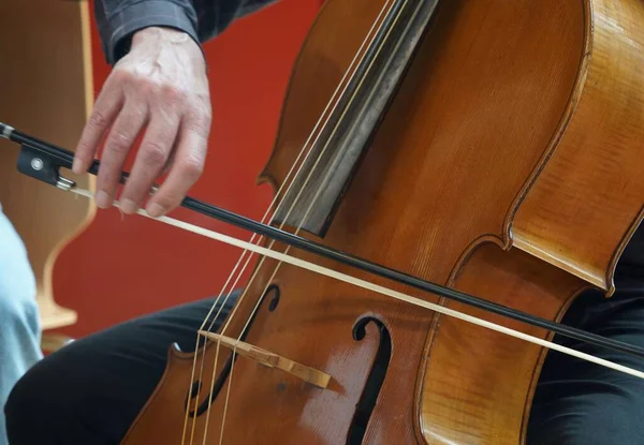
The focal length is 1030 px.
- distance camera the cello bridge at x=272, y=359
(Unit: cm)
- 73.1 cm
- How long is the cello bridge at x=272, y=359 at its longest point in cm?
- 9.8 cm
